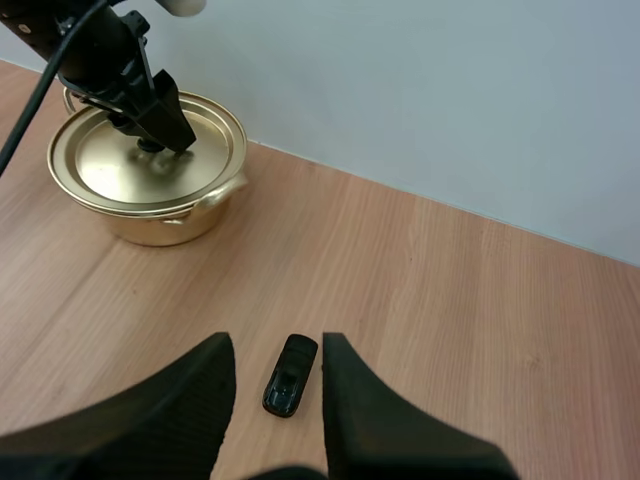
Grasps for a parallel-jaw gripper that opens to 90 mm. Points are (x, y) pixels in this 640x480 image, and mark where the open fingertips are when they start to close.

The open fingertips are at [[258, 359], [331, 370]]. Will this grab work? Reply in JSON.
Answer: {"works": true}

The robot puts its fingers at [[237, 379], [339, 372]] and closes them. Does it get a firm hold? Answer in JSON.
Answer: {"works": true}

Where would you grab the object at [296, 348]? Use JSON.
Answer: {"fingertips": [[262, 365], [319, 387]]}

